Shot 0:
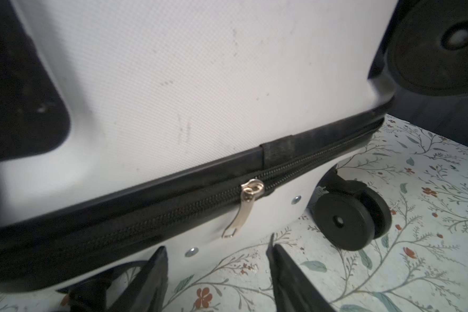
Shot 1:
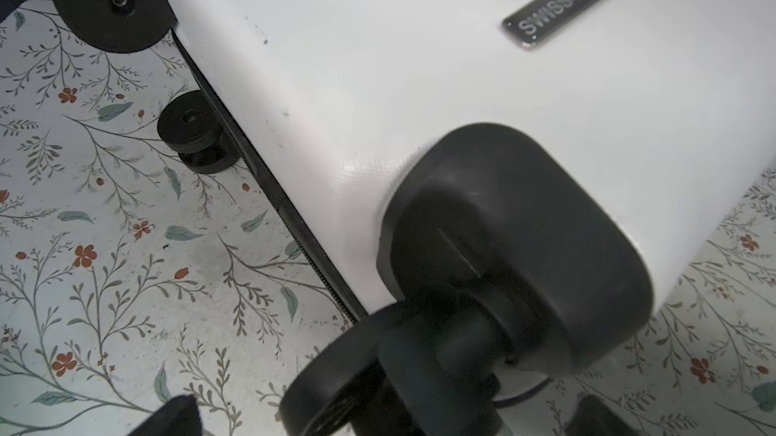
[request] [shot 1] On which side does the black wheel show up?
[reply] left
